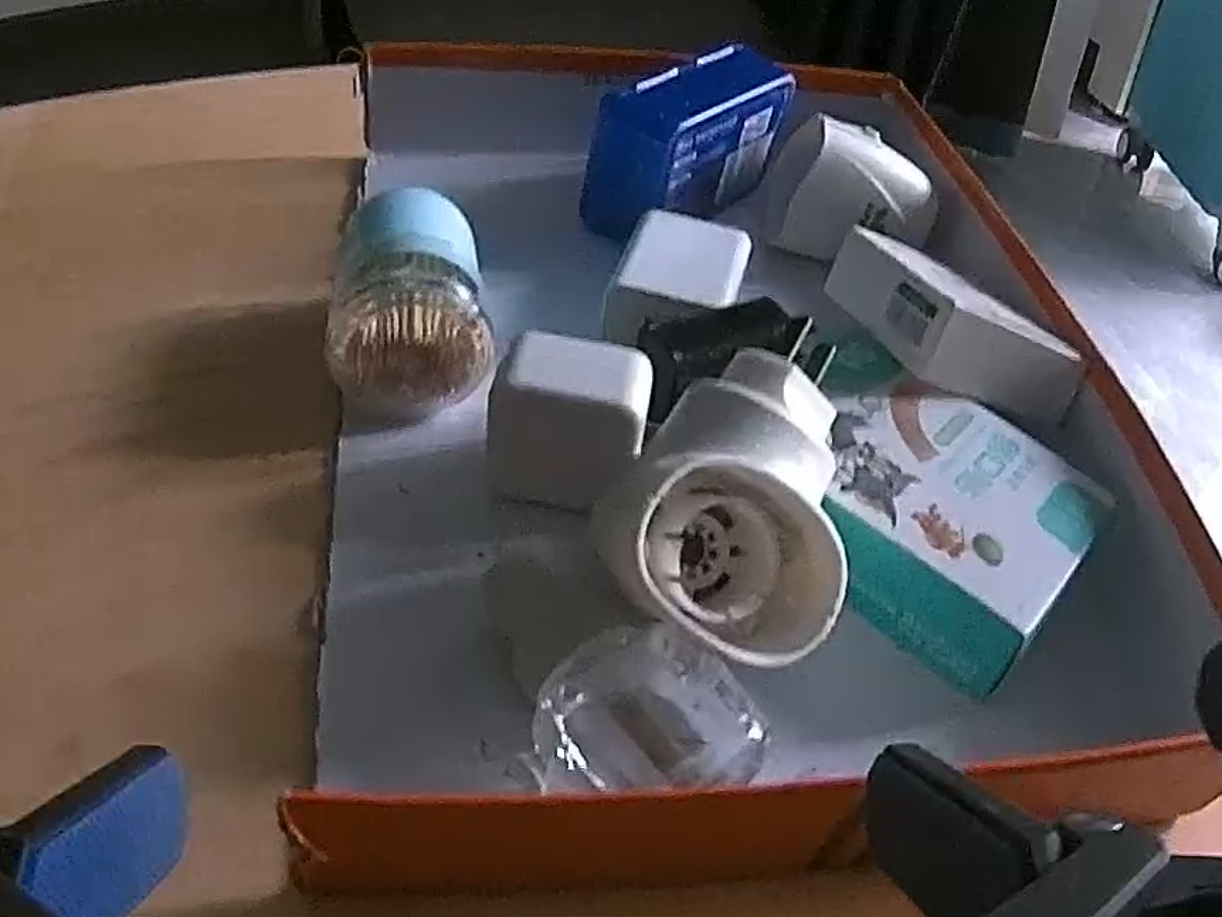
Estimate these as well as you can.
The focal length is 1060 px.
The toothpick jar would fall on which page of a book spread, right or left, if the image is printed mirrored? Right.
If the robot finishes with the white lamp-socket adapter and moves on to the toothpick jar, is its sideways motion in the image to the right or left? Left.
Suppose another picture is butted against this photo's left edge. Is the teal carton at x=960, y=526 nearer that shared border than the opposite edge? No.
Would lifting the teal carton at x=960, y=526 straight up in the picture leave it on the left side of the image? No.
